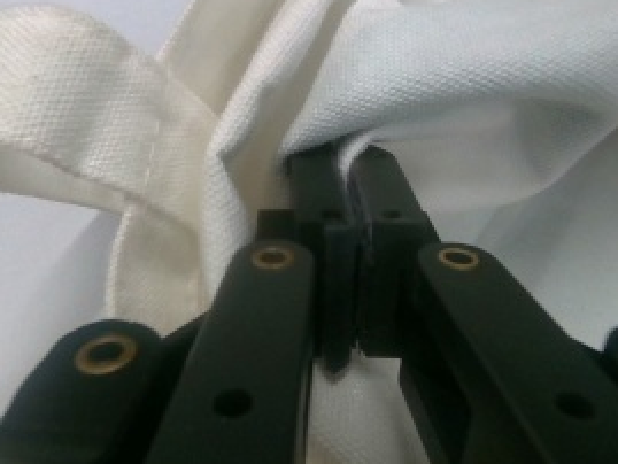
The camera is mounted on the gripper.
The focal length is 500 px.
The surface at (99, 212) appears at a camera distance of 0.166 m.
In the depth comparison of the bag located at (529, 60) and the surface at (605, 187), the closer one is the bag located at (529, 60).
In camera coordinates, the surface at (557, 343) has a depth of 0.062 m.
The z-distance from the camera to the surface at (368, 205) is 0.091 m.
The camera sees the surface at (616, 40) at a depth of 0.101 m.
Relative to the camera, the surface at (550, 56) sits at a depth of 0.100 m.
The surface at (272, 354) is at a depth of 0.060 m.
